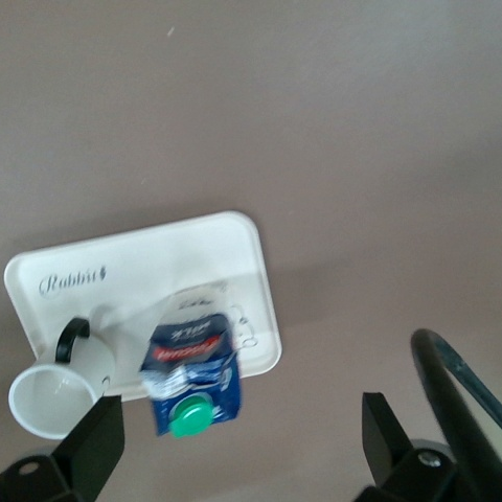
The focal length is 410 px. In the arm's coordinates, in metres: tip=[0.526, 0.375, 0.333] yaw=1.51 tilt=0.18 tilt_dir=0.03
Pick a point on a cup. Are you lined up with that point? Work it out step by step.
Cup: at (59, 389)
Where the gripper would land: (252, 220)
Gap right in the picture ≈ -0.245 m
Gap up in the picture ≈ -0.201 m
Picture right, in the arm's axes = (cos(yaw), sin(yaw)) = (cos(1.51), sin(1.51)) = (0.061, 0.998)
Picture up, in the arm's axes = (-sin(yaw), cos(yaw)) = (-0.998, 0.061)
Move = gap right × picture right + gap up × picture up = -0.245 × (0.061, 0.998) + (-0.201) × (-0.998, 0.061) = (0.186, -0.257) m
New position = tip + move = (0.526, 0.375) + (0.186, -0.257) = (0.712, 0.118) m
Distance to move = √(0.186² + (-0.257)²) = 0.317 m
Lined up (within 0.02 m)? 0.317 ≥ 0.02, so no
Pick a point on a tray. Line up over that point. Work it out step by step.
Tray: at (114, 281)
Where the gripper would land: (252, 220)
Gap right in the picture ≈ -0.171 m
Gap up in the picture ≈ -0.073 m
Picture right, in the arm's axes = (cos(yaw), sin(yaw)) = (cos(1.51), sin(1.51)) = (0.061, 0.998)
Picture up, in the arm's axes = (-sin(yaw), cos(yaw)) = (-0.998, 0.061)
Move = gap right × picture right + gap up × picture up = -0.171 × (0.061, 0.998) + (-0.073) × (-0.998, 0.061) = (0.062, -0.175) m
New position = tip + move = (0.526, 0.375) + (0.062, -0.175) = (0.588, 0.200) m
Distance to move = √(0.062² + (-0.175)²) = 0.186 m
Lined up before moving (within 0.02 m)? 0.186 ≥ 0.02, so no
